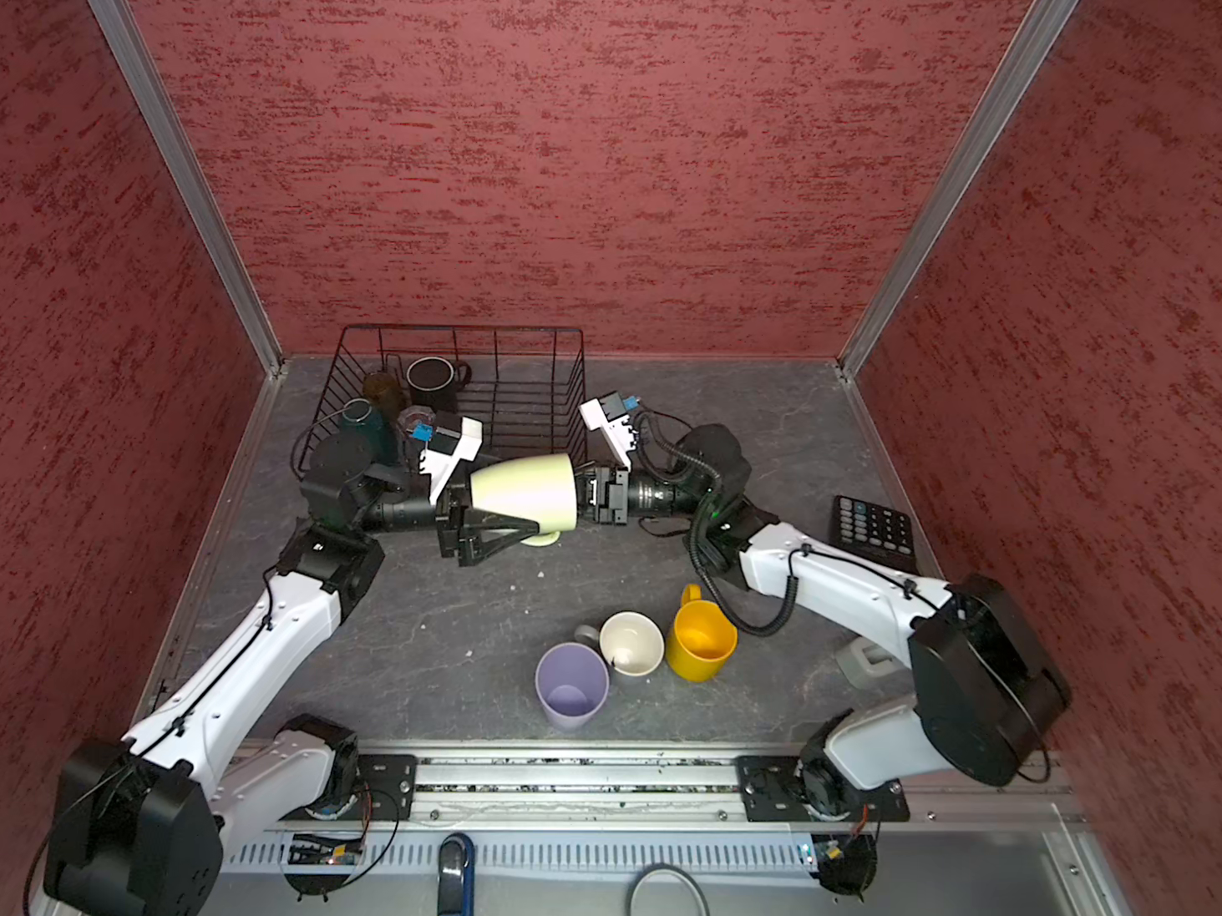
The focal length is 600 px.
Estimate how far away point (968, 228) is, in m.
0.957
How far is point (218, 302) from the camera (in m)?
1.074
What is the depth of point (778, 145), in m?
0.928
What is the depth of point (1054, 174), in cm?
79.7
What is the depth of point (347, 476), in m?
0.551
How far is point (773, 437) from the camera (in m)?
1.128
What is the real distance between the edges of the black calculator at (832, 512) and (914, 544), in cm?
12.6
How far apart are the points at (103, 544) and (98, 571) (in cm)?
3.5
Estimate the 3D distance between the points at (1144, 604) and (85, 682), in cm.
124.9
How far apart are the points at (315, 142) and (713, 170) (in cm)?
61.8
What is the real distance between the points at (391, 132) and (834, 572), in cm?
83.0
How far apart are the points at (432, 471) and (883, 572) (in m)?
0.421
